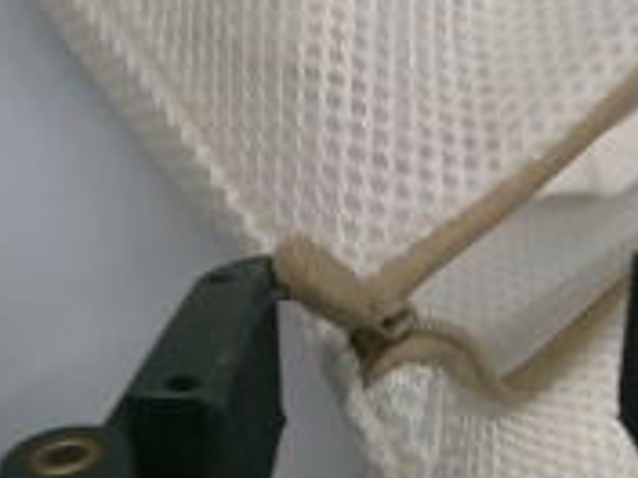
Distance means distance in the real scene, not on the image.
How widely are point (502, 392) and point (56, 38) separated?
0.153 m

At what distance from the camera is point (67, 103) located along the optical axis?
20.3 cm

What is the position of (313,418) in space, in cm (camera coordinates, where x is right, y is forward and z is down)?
(-0.1, 14.9, 3.4)

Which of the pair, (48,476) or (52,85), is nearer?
(48,476)

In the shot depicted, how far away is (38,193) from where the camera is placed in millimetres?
184

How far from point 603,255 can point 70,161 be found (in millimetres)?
130

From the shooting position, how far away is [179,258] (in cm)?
17.3

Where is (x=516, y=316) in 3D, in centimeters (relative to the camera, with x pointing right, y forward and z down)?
(4.5, 17.4, 1.8)

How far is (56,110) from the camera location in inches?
7.93

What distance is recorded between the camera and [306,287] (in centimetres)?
9.8

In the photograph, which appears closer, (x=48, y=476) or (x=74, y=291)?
(x=48, y=476)

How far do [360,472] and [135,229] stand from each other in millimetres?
74

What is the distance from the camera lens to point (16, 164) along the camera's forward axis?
0.190 metres

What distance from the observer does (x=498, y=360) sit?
0.167m

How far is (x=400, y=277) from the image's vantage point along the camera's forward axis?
3.97 inches

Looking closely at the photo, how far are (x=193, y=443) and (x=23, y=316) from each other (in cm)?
10.5

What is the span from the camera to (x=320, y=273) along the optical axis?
9.8 cm

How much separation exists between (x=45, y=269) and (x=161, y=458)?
0.361 ft

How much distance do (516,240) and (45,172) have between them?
0.366 feet

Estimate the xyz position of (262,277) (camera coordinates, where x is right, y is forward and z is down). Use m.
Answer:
(-0.007, 0.095, 0.005)
